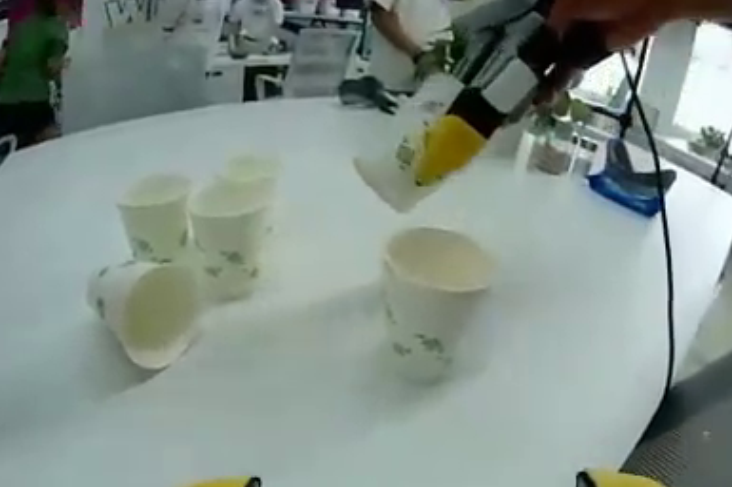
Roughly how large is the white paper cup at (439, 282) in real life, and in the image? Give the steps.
Physical size ~ 10.6 cm
Opposite edges: (439, 229), (439, 379)
Apparent size = 379 - 229 = 150 px
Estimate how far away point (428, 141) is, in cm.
23.5
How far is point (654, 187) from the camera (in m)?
0.696
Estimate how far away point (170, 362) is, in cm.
24.7
